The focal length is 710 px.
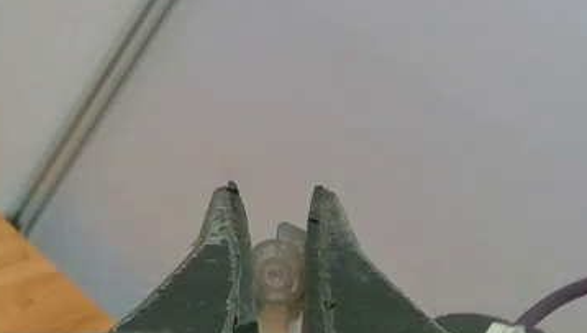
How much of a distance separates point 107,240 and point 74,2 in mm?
303

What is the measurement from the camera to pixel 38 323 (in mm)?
725

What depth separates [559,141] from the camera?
0.722m

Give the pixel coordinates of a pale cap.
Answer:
(279, 276)

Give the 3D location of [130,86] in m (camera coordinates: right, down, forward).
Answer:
(-0.204, -0.102, 0.884)

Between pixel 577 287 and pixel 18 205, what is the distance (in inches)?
26.17

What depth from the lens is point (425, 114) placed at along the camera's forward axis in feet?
2.514

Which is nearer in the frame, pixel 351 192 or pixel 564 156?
pixel 564 156

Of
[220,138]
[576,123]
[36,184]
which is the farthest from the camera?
[36,184]

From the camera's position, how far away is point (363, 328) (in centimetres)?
8.0

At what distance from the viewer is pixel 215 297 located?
0.297 ft

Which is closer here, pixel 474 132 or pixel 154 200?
pixel 474 132

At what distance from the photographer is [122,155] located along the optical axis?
0.888m

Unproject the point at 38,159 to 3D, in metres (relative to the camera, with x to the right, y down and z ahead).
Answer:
(-0.319, -0.009, 0.887)

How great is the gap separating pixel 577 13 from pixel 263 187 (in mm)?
389

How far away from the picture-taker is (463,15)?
0.753 metres

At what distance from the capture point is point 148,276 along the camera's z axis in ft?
2.877

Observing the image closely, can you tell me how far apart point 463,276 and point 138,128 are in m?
0.424
